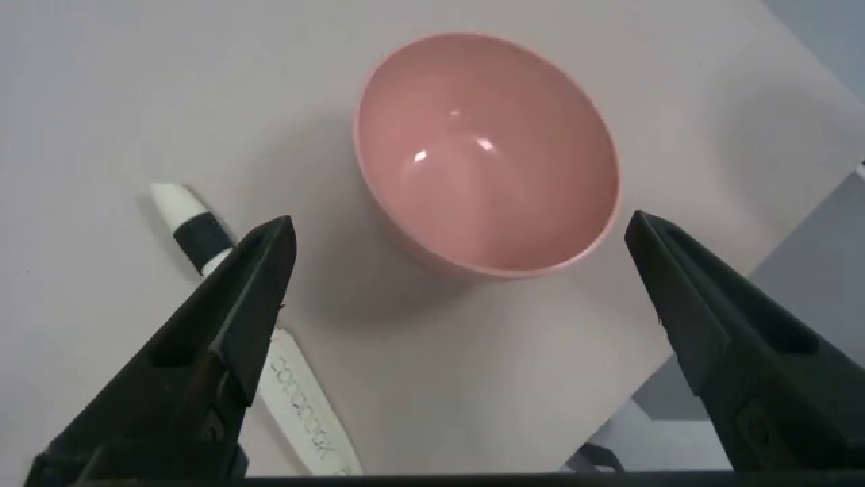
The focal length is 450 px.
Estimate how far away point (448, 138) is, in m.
0.31
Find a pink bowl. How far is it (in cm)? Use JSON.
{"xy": [484, 150], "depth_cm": 31.5}
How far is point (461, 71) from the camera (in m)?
0.28
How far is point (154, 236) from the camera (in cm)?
24.8
